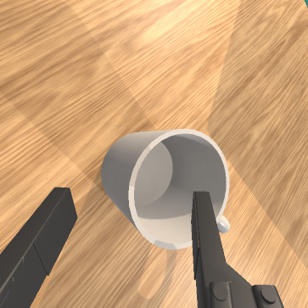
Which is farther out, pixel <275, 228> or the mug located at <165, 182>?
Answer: pixel <275, 228>
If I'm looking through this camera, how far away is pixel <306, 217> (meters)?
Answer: roughly 0.318 m
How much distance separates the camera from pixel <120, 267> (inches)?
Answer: roughly 8.2 in
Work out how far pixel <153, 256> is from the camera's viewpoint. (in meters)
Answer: roughly 0.220 m
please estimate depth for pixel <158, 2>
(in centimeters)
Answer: roughly 20.1 cm
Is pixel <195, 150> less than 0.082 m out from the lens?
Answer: nope
